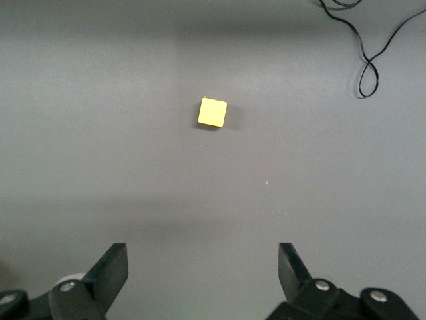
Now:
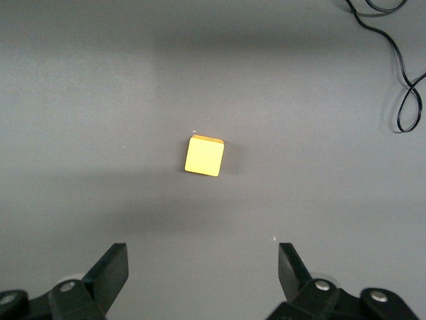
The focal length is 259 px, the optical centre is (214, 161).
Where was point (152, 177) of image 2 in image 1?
[173, 133]
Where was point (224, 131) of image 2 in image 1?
[228, 97]
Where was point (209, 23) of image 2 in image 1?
[216, 16]
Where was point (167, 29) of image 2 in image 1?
[185, 20]
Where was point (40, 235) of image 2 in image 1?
[86, 178]
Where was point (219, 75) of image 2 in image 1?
[223, 54]
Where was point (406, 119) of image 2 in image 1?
[366, 87]
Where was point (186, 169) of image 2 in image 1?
[199, 121]
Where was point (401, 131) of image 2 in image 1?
[364, 97]
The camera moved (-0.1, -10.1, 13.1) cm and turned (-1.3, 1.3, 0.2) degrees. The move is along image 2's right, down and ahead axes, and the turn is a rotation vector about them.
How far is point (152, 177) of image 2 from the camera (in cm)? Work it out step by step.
Same point in image 1: (173, 133)
Lens distortion: small
Corrected for the turn = (173, 133) rotated by (1.3, -1.3, -0.2) degrees = (167, 127)
Parallax in y = 127 - 177 = -50 px
Pixels from centre = 127 - 161 = -34 px
Depth = (focal length * move down - pixels from centre * move ahead) / parallax = (259 * (-10.1) - (-34) * 13.1) / (-50) = (-2615.9 - (-445.4)) / (-50) = -2170.5 / (-50) = 43.4 cm
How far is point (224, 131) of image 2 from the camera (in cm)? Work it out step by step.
Same point in image 1: (228, 97)
Lens distortion: small
Corrected for the turn = (228, 97) rotated by (1.3, -1.3, -0.2) degrees = (222, 91)
Parallax in y = 91 - 131 = -40 px
Pixels from centre = 91 - 161 = -70 px
Depth = (focal length * move down - pixels from centre * move ahead) / parallax = (259 * (-10.1) - (-70) * 13.1) / (-40) = (-2615.9 - (-917)) / (-40) = -1698.9 / (-40) = 42.5 cm
